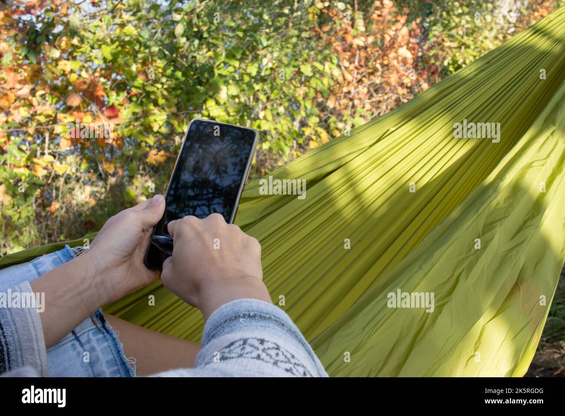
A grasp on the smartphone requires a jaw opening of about 2.7 inches.
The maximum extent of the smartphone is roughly 6.1 inches.
